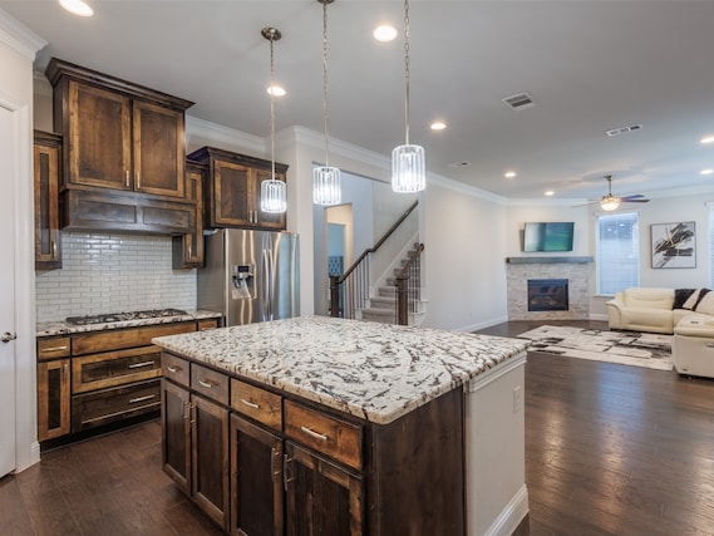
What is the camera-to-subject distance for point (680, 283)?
24.4ft

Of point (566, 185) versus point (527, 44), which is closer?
point (527, 44)

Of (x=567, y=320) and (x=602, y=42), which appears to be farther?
(x=567, y=320)

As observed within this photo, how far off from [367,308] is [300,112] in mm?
3841

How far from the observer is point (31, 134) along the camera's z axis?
2.72 m

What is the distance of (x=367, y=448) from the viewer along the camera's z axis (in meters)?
1.17

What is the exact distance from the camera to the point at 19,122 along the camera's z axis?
2633 millimetres

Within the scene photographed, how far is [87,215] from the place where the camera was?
2991mm

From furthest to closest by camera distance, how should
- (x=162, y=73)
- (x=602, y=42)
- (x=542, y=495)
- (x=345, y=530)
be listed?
(x=162, y=73), (x=602, y=42), (x=542, y=495), (x=345, y=530)

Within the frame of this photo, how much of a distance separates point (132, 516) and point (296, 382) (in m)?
1.56

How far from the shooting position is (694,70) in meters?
2.93

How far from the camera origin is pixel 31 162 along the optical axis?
271 cm

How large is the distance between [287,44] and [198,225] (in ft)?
6.31

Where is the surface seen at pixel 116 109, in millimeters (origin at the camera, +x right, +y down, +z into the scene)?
(-1964, -1294, 3152)

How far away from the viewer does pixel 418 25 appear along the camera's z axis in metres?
2.42

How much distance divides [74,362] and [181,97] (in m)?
2.39

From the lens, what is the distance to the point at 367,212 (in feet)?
24.2

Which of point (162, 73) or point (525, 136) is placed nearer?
point (162, 73)

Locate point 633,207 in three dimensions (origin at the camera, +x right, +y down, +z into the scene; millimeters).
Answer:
(6106, -1329, 8041)

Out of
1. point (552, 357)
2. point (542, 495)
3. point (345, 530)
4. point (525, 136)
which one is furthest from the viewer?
point (552, 357)

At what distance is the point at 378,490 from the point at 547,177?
6854 mm

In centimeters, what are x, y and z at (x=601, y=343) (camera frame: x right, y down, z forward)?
(404, 124, 603)

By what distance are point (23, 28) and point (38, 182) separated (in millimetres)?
1003
